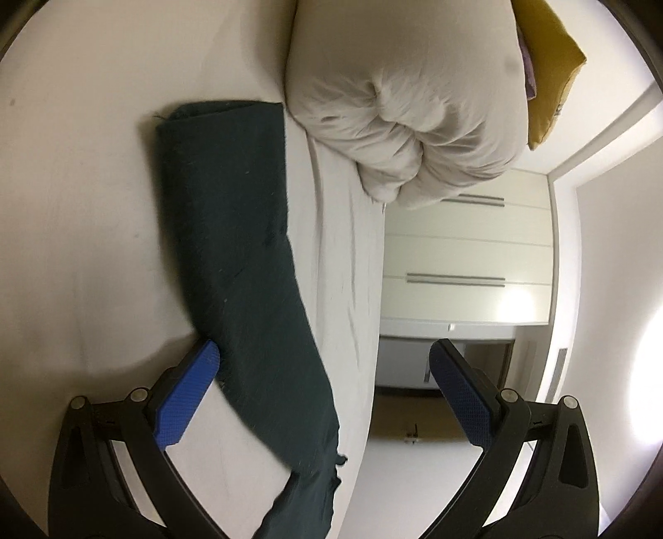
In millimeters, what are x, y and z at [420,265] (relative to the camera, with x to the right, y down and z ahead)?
(897, -64, 2367)

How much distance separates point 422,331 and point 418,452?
135.1 cm

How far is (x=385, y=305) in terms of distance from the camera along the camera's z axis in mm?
2485

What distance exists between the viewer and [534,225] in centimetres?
197.7

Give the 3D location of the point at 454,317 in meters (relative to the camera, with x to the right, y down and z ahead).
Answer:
(1.245, 0.445, 2.283)

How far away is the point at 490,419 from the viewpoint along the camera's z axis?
6.3cm

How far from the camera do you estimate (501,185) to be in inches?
81.78

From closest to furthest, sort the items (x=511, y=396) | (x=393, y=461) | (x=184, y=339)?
(x=511, y=396) → (x=184, y=339) → (x=393, y=461)

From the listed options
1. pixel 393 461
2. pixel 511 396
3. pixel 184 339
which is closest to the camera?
pixel 511 396

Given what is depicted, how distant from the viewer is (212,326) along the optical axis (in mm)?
122

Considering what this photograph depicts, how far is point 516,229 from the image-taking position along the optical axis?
2.05 m

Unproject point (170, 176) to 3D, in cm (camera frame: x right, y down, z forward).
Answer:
(-6.6, -4.0, 8.8)

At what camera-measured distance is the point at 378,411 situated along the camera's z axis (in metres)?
2.68

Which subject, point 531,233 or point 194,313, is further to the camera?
point 531,233

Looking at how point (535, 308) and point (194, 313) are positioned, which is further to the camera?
point (535, 308)

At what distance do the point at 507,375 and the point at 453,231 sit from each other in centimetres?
212.6

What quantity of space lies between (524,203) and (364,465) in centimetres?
301.9

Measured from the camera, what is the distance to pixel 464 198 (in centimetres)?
221.5

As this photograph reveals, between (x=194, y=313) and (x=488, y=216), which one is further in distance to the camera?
(x=488, y=216)

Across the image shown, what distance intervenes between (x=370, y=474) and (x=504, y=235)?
2.60m

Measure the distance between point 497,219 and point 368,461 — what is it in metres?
2.66

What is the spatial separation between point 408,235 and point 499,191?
3.634 ft

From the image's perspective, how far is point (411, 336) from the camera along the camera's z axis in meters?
2.74
